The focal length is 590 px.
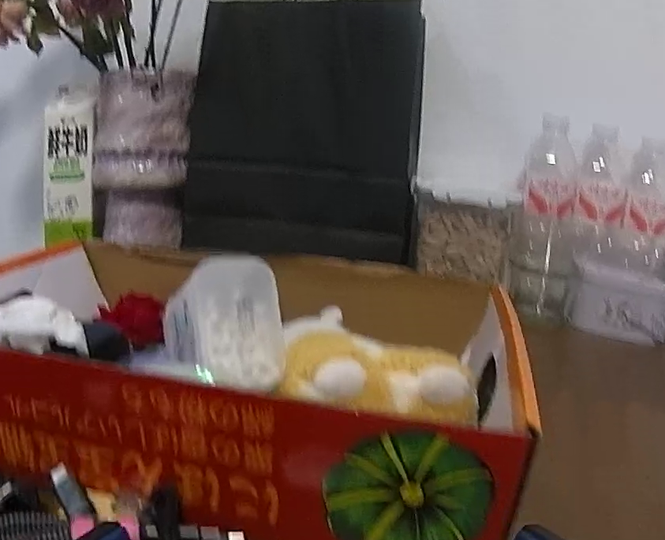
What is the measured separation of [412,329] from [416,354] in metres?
0.125

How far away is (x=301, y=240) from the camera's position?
2.155 ft

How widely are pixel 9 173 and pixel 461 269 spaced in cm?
73.3

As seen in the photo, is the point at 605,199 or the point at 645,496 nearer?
the point at 645,496

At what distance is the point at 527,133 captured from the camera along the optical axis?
2.273 feet

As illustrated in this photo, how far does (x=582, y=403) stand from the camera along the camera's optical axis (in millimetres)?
391

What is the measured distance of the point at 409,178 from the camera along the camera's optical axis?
2.035ft

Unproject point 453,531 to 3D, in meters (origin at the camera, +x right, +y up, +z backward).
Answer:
(0.044, -0.092, -0.192)

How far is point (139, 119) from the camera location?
666mm

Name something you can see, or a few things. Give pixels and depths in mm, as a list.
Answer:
- red flower (134, 312): 406 mm
- jar (461, 235): 624 mm
- yellow plush toy (378, 376): 274 mm

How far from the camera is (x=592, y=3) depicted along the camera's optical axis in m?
0.640

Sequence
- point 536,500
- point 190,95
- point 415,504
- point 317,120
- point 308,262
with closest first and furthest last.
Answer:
point 415,504 < point 536,500 < point 308,262 < point 317,120 < point 190,95

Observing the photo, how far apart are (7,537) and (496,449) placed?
17.5 centimetres

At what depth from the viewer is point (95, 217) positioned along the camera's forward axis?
750 millimetres

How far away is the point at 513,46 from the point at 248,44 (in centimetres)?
31.8

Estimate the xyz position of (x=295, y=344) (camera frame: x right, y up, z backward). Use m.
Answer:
(-0.018, -0.037, -0.288)

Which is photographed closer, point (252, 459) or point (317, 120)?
point (252, 459)

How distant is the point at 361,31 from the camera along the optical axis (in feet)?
1.985
